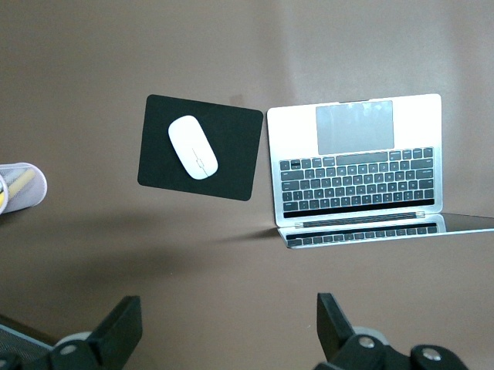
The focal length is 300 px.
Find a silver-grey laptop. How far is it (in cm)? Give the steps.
Pixel: (354, 123)
Edges: (272, 178), (441, 164)
Apparent span = sqrt((441 - 272)^2 + (178 - 164)^2) = 170 px
Physical span ≈ 30.2 cm
Distance = focal length * physical span / apparent span = 300 * 30.2 / 170 = 53.3 cm
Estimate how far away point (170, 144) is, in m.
0.53
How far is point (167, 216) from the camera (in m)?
0.54
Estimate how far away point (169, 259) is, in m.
0.55
